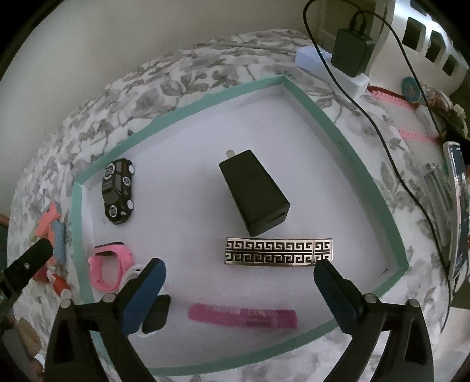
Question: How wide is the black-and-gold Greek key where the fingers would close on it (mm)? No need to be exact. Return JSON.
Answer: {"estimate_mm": 20}

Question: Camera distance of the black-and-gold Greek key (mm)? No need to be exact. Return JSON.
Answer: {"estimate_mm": 124}

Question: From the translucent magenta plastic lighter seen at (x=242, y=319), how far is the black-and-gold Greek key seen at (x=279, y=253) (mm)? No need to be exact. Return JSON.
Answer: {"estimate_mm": 61}

